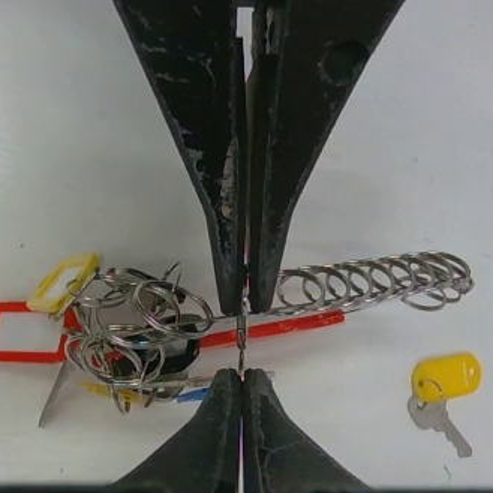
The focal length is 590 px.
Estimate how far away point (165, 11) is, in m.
0.087
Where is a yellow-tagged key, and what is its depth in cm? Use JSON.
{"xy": [441, 378], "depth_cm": 30.5}
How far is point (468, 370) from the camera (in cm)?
31.6
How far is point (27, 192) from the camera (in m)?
0.223
